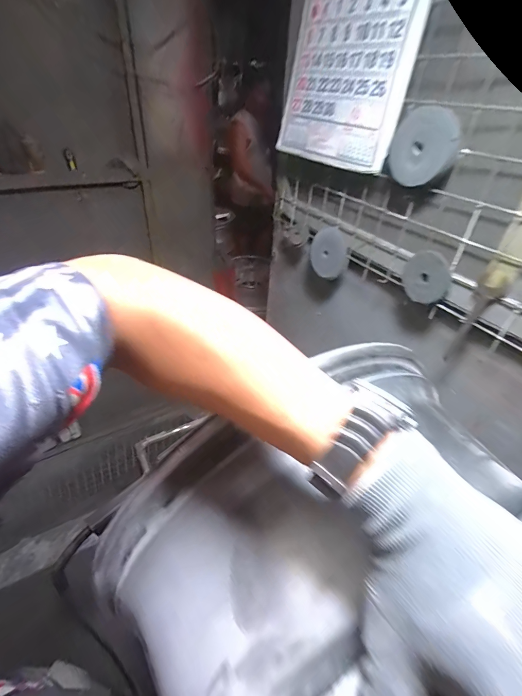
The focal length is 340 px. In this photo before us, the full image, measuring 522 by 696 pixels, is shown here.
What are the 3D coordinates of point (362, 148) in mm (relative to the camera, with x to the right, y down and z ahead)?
(175, -344, 576)

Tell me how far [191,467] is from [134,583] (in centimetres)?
12.6

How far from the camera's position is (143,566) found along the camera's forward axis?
0.305 meters

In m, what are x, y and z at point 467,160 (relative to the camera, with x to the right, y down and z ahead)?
(0.293, -0.266, 0.476)

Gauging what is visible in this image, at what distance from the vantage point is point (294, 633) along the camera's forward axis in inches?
9.18

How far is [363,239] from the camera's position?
67.7 cm

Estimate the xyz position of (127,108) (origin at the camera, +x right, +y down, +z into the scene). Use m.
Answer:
(-0.442, -0.797, 1.114)

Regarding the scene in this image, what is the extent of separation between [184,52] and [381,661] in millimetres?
1450

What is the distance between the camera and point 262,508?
28.3 centimetres

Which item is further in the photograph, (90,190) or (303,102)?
(90,190)

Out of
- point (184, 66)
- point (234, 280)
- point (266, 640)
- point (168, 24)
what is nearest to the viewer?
point (266, 640)

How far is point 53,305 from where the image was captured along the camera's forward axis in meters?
0.187

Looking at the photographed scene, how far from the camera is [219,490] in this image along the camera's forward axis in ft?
0.962

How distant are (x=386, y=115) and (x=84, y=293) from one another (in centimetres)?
56.6

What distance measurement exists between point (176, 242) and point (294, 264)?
686 millimetres

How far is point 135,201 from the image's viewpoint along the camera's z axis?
124.1cm

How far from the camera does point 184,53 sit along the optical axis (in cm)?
106.8

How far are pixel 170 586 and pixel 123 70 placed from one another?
1.276 m

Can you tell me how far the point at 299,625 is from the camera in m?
0.235

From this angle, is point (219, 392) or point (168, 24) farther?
point (168, 24)

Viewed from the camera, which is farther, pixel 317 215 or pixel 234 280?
pixel 234 280

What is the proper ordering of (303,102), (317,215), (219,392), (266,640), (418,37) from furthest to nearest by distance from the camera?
(317,215), (303,102), (418,37), (266,640), (219,392)

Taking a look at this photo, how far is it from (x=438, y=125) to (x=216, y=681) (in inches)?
26.36
